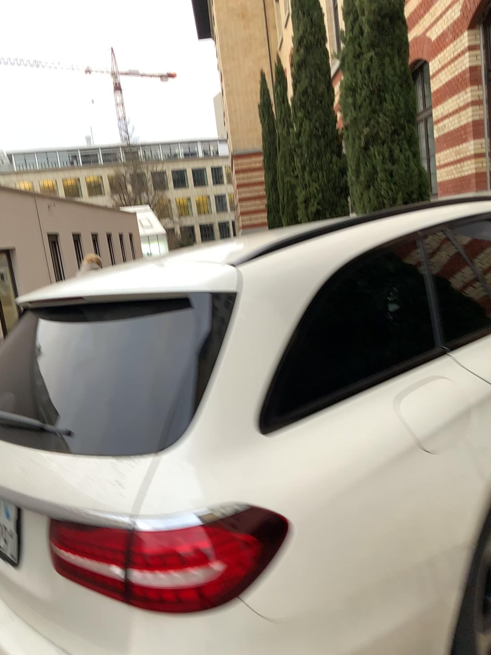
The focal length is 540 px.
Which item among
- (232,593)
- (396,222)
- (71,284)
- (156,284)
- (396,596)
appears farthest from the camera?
(396,222)

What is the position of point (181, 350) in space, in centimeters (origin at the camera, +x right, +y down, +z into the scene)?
(-14, 7, 120)

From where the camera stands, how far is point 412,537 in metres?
1.19

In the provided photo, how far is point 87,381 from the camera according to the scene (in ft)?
4.18

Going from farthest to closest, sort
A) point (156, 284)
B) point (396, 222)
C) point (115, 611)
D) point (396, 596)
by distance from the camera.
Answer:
point (396, 222), point (156, 284), point (396, 596), point (115, 611)

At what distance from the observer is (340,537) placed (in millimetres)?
1082

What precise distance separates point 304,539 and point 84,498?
0.44 meters

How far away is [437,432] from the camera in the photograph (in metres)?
1.33

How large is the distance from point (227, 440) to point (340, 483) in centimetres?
25

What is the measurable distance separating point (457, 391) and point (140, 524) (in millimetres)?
906

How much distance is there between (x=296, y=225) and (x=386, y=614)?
114 centimetres

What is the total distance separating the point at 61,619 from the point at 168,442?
1.66 ft

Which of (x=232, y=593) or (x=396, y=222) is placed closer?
(x=232, y=593)

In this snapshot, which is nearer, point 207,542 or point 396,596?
point 207,542

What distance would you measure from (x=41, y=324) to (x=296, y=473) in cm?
97

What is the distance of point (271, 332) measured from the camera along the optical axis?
1.26 metres

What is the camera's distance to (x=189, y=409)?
1.11 m

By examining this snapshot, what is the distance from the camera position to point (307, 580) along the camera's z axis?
3.36 ft

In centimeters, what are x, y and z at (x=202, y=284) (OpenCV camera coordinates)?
(-10, -9, 128)

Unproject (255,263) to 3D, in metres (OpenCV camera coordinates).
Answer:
(0.03, -0.14, 1.37)

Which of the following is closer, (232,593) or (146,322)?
(232,593)

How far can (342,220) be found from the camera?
168cm

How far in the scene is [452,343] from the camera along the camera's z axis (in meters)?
1.59
